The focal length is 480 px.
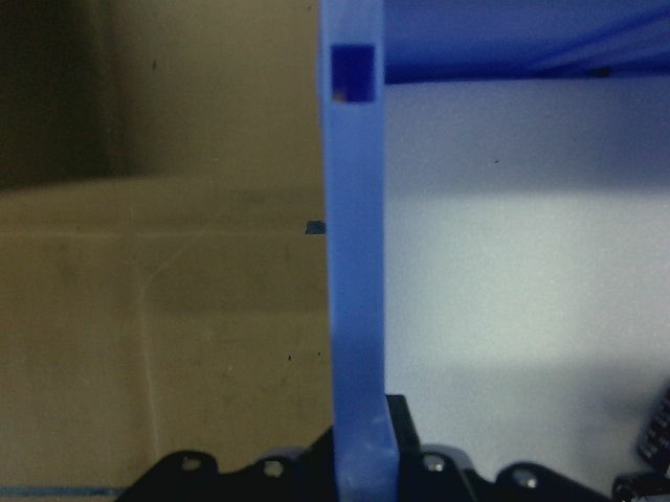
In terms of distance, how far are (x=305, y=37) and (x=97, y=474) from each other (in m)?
0.396

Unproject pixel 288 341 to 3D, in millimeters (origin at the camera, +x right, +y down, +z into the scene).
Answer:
(-41, 73, 389)

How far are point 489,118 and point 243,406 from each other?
30.2cm

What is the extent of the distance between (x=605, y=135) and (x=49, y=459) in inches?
18.70

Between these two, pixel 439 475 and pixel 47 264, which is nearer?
pixel 439 475

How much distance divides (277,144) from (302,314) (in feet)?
0.434

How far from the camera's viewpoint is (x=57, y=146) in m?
0.346

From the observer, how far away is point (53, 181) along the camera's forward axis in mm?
352

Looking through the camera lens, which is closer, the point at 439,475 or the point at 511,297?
the point at 439,475

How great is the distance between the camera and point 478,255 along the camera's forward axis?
0.228 m

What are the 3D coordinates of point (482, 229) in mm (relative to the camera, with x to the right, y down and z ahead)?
(67, -10, 226)

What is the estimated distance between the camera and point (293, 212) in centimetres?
36.3

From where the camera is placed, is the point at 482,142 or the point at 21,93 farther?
the point at 21,93

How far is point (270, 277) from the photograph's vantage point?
375mm

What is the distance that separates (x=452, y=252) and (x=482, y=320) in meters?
0.036

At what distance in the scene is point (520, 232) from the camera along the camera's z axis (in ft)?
0.741

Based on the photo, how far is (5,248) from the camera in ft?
1.192

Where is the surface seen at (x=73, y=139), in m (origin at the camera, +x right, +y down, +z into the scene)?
(-0.189, -0.079, 0.345)

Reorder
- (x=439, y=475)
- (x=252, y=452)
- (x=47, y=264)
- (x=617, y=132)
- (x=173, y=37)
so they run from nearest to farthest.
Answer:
(x=439, y=475) → (x=617, y=132) → (x=173, y=37) → (x=47, y=264) → (x=252, y=452)

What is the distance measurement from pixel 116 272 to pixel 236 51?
0.613ft

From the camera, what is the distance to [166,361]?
1.281 ft

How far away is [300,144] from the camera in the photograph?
1.149 feet

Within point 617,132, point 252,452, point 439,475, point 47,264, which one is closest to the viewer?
point 439,475
